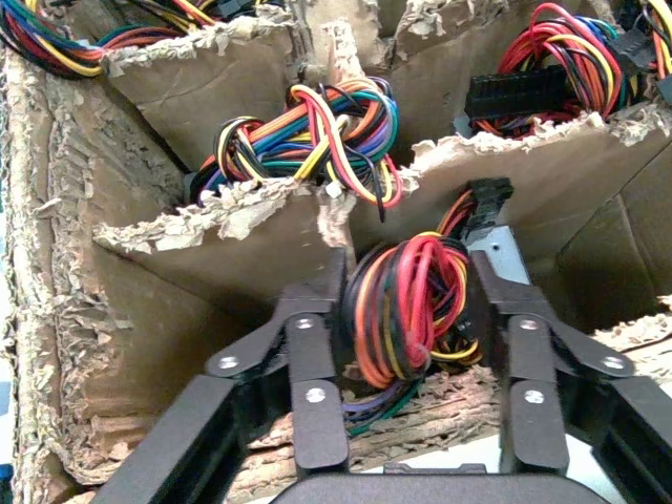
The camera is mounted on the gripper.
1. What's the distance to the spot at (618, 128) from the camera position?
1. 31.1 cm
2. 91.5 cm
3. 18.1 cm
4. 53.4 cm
3.
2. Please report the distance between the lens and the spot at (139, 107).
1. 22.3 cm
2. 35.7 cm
1.
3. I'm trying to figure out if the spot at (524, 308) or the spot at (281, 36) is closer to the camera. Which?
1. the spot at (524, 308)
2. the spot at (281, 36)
1.
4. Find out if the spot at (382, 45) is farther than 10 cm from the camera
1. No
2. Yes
2.
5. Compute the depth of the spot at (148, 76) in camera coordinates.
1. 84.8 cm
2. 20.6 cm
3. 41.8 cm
2.
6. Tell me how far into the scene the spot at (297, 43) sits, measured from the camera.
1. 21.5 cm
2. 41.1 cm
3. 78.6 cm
1.
